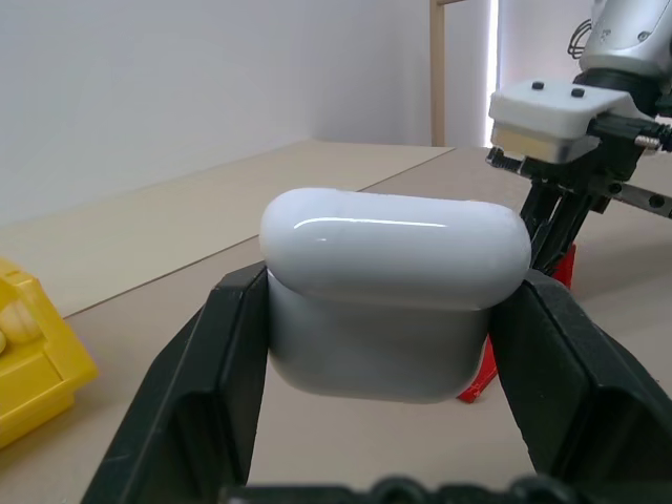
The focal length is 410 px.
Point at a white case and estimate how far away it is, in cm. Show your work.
Position in the image: (394, 289)
Opposite edges: (268, 286), (492, 306)
Size in pixels = √((492 - 268)² + (306 - 286)²) = 225 px
Real size ≈ 4.6 cm
Depth = focal length · real size / size in pixels = 410 · 4.6 / 225 = 8.4 cm
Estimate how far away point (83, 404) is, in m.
0.228
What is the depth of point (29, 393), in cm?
19.5
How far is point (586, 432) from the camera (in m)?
0.063
